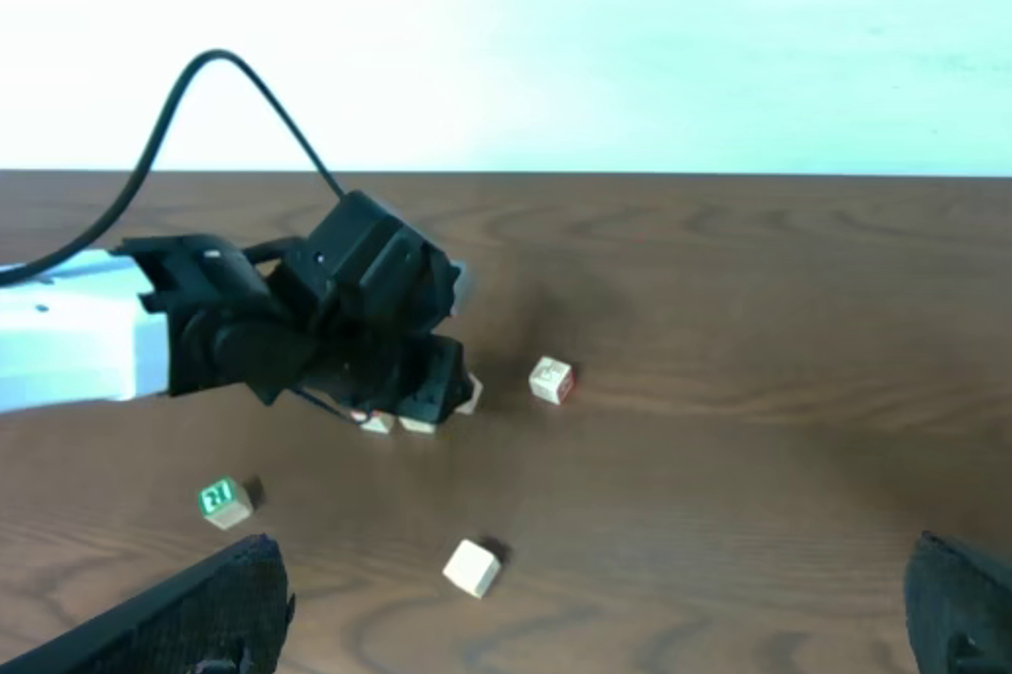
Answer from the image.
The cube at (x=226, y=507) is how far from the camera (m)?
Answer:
0.56
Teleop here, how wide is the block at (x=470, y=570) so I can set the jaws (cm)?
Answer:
4
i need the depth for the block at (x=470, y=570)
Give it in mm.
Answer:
503
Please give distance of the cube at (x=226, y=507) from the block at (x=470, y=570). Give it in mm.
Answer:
234
